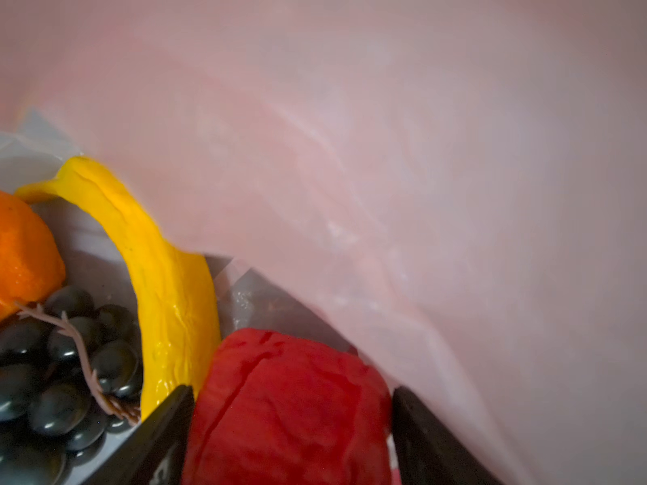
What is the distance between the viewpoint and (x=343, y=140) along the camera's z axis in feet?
0.448

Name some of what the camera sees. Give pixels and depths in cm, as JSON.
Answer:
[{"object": "red apple", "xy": [288, 410], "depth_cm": 7.4}]

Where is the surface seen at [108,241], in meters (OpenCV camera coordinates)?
(-0.117, -0.001, 0.136)

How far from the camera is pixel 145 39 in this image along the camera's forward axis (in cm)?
13.6

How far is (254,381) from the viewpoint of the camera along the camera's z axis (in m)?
0.077

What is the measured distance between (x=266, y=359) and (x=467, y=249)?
10.5 cm

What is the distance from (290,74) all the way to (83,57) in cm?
11.6

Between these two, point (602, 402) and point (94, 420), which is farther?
point (602, 402)

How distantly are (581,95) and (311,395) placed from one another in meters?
0.170

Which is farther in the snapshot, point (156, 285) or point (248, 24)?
point (248, 24)

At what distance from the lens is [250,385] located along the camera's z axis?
0.076 meters

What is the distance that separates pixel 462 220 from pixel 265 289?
100mm

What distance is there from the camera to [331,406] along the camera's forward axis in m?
0.077

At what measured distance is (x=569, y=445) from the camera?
5.35 inches

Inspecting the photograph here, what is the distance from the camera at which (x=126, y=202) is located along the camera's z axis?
10.9 cm

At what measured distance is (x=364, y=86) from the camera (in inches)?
5.40

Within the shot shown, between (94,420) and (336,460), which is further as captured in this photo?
(94,420)

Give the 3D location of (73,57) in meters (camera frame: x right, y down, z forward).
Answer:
(-0.138, -0.097, 0.136)
